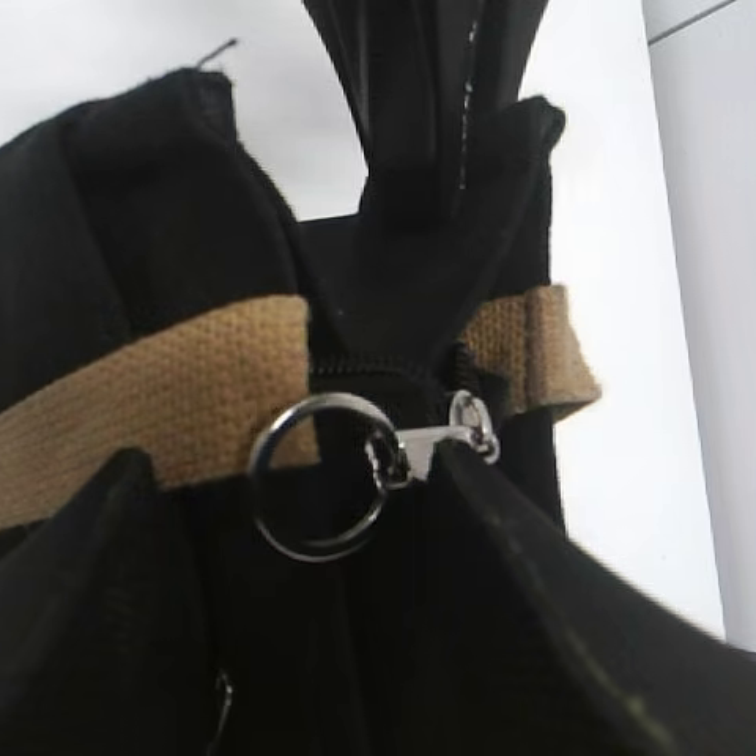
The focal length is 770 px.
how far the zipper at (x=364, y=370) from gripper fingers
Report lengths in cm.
2.5 cm
